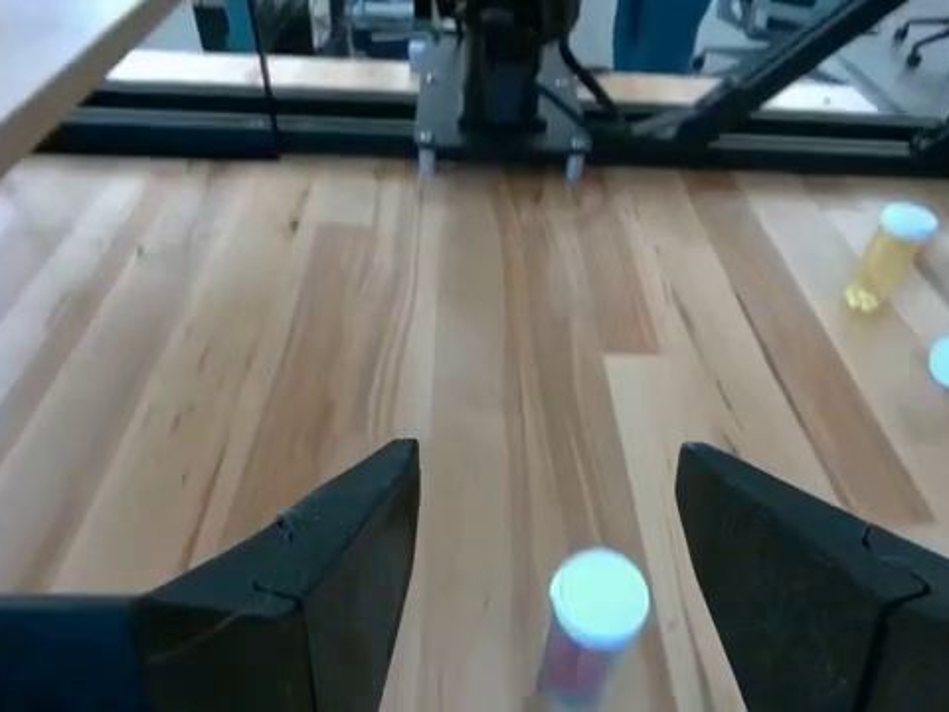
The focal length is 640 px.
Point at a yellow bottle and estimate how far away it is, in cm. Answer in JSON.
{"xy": [890, 252], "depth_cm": 34.4}
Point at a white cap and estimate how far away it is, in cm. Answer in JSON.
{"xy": [596, 608], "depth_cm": 17.6}
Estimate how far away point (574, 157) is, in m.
0.451
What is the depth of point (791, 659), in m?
0.075
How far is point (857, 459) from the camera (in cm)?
29.5
